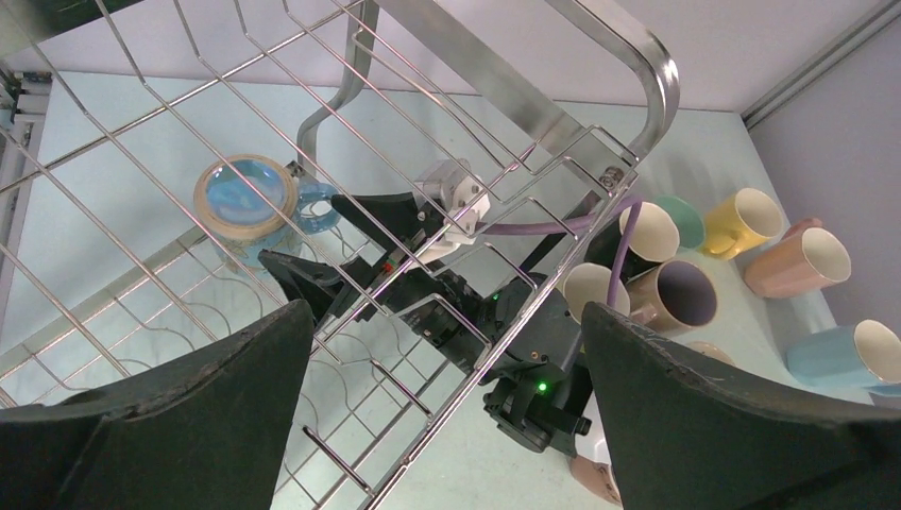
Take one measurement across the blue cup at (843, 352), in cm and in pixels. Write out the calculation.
Physical size ≈ 8.3 cm
Opposite edges: (843, 326), (843, 387)
Size in pixels = 387 - 326 = 61 px
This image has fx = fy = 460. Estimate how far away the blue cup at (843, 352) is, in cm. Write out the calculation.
Distance from the camera = focal length * physical size / size in pixels = 460 * 8.3 / 61 = 62.6 cm
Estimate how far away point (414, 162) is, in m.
0.64
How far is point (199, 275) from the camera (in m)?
0.47
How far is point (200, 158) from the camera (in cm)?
56.2
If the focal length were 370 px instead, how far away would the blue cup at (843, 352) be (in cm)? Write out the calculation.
Distance from the camera = focal length * physical size / size in pixels = 370 * 8.3 / 61 = 50.3 cm
